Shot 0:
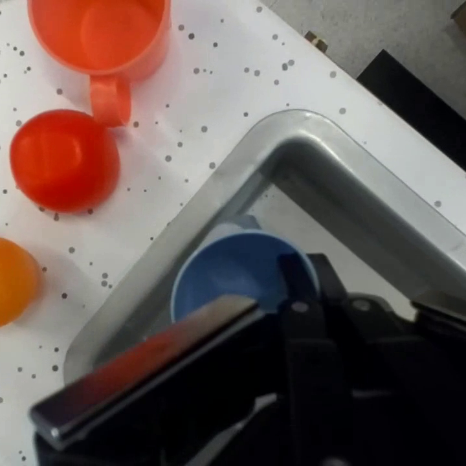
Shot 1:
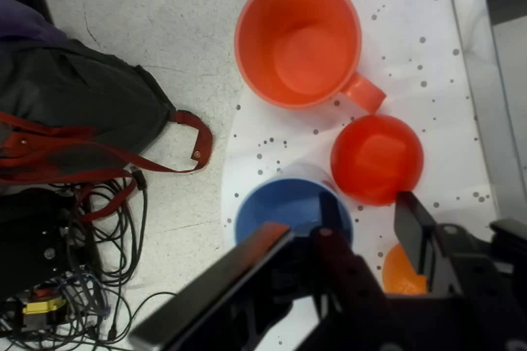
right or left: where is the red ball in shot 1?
right

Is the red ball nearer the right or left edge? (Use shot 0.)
left

